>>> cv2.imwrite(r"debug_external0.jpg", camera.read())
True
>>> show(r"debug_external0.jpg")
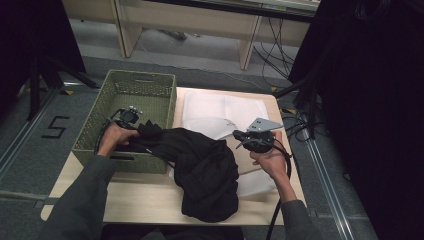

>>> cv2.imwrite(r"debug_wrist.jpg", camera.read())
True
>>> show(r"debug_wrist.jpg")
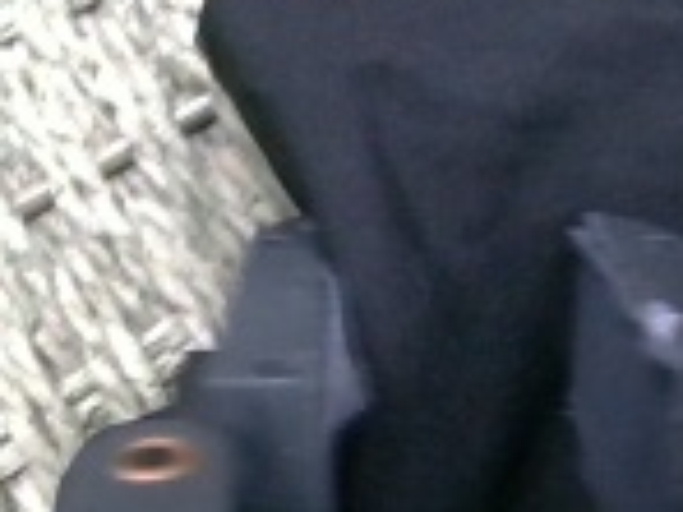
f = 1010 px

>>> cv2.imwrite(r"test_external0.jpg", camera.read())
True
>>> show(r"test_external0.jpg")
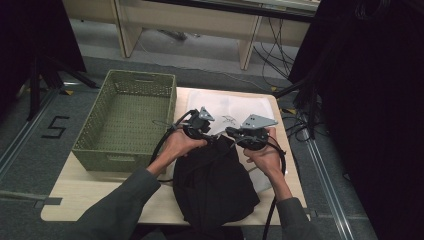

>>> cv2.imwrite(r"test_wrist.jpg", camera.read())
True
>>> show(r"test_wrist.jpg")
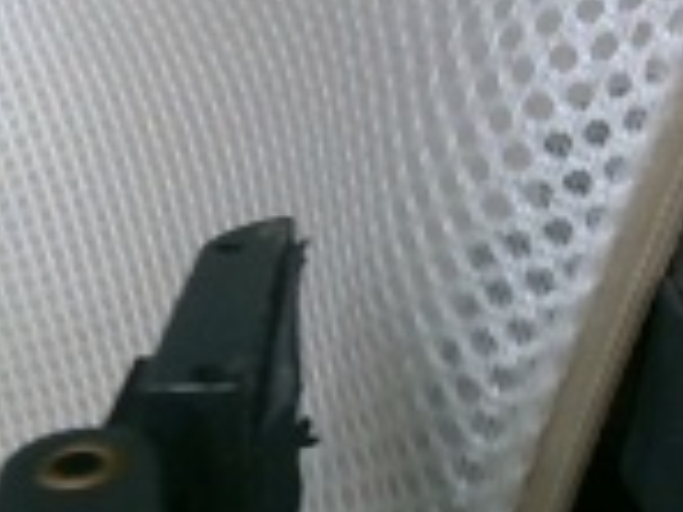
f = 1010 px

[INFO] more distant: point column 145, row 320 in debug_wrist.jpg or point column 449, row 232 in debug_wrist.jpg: point column 145, row 320 in debug_wrist.jpg
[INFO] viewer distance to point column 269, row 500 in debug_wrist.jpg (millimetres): 73
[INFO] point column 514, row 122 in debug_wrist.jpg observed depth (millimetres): 98
